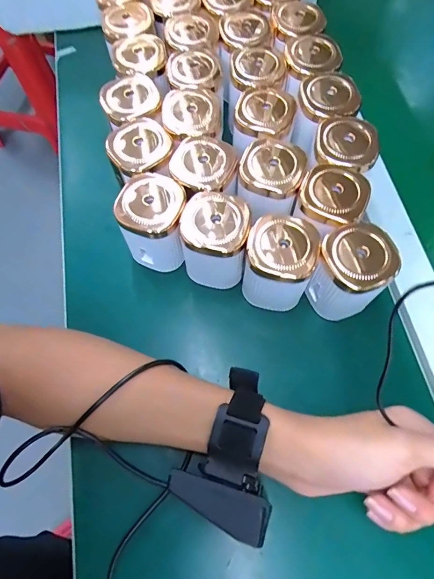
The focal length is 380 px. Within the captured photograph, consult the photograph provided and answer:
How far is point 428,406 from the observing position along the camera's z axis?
31.3 centimetres

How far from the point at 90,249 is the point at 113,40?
0.22m

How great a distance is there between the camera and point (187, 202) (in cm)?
30.6

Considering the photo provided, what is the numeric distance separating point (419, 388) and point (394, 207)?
0.17 m

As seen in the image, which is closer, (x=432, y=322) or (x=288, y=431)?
(x=288, y=431)

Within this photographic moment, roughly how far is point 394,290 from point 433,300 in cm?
4.6

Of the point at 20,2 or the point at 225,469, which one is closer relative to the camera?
the point at 225,469

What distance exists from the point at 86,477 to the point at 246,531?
0.454 feet

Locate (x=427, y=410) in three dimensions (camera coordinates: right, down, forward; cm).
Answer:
(17.5, 10.1, 31.3)

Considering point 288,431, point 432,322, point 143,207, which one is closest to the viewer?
point 288,431

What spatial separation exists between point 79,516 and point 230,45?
1.505ft

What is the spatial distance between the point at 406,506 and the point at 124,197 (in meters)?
0.29

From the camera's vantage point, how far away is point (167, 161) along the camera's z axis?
330 millimetres

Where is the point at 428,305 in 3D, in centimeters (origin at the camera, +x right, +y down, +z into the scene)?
(19.1, 1.4, 34.0)

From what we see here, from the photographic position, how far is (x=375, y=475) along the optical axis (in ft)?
0.73

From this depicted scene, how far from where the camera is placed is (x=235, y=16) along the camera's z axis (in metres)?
0.43

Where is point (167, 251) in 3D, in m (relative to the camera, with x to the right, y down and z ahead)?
(-0.045, -0.034, 0.341)

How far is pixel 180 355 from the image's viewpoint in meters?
0.40

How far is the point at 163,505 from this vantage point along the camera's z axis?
286 mm

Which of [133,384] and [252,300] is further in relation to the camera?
[252,300]

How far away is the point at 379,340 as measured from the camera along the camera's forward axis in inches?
13.30

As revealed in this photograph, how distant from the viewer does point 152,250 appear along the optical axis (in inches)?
13.19

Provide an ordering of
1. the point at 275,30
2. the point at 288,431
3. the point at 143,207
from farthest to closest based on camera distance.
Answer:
the point at 275,30 → the point at 143,207 → the point at 288,431
